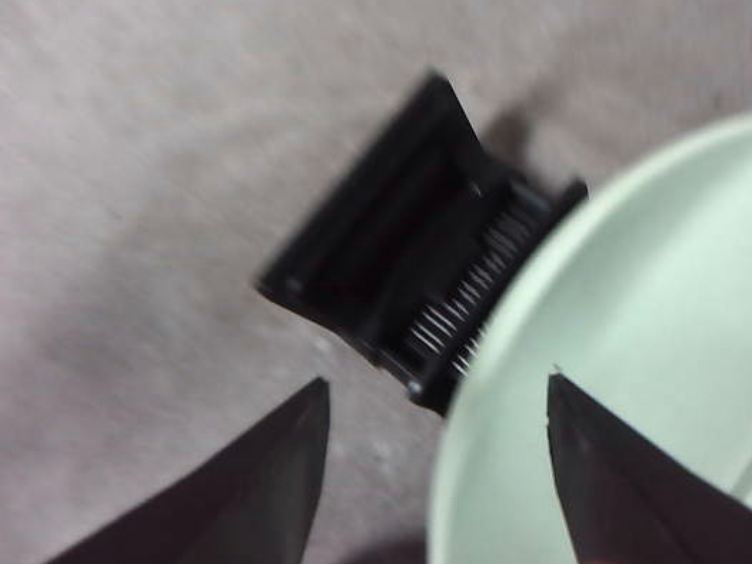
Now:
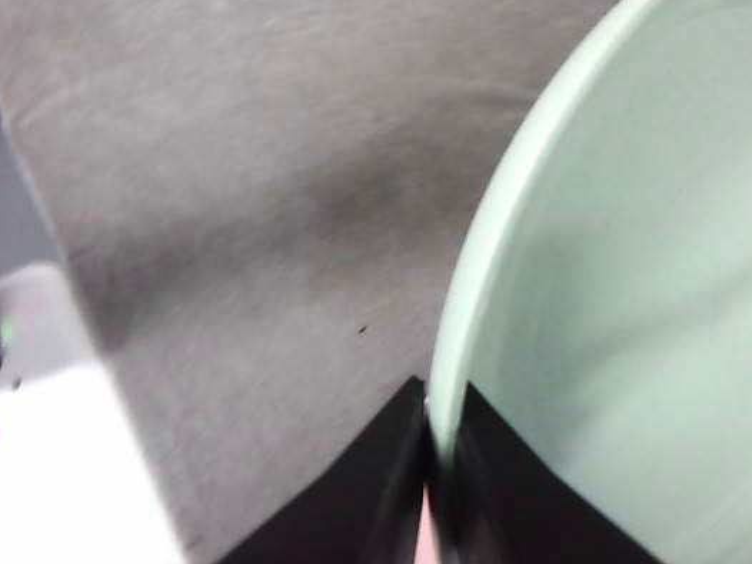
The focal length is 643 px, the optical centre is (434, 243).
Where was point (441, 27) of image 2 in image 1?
[159, 51]
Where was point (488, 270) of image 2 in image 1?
moved
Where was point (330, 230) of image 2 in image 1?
[85, 399]
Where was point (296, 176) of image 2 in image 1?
[30, 336]
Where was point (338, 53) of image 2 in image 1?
[44, 141]
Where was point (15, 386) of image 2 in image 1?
out of view
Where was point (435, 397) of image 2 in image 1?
moved
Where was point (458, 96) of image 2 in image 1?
[199, 142]
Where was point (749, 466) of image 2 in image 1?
out of view
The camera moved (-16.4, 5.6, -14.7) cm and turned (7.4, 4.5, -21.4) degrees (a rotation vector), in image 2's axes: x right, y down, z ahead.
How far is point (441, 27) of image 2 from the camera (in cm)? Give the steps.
Match in image 1: (159, 51)
Lens distortion: small
Without the rotation = (159, 51) rotated by (-7.4, -4.5, 21.4) degrees = (185, 38)
Disparity in x = 185 - 441 = -256 px
Pixels from centre = 185 - 434 = -249 px
Depth = (focal length × move right - pixels from centre × move ahead) / disparity = (643 × (-16.4) - (-249) × (-14.7)) / (-256) = (-10545.2 - 3660.3) / (-256) = -14205.5 / (-256) = 55.5 cm
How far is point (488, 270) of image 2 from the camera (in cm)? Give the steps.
Match in image 1: it moved, so can't triangulate
Depth by eye ≈ 9.6 cm
